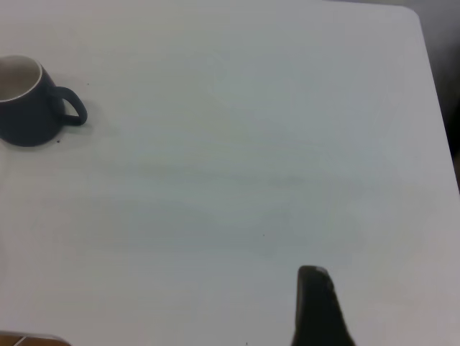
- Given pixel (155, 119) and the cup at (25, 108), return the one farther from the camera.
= pixel (155, 119)
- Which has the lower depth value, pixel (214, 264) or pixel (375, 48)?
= pixel (214, 264)
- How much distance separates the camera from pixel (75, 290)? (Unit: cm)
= 48.0
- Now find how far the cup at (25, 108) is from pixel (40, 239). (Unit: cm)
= 15.5
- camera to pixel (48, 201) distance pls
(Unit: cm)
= 53.9
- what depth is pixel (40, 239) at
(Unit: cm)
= 51.2
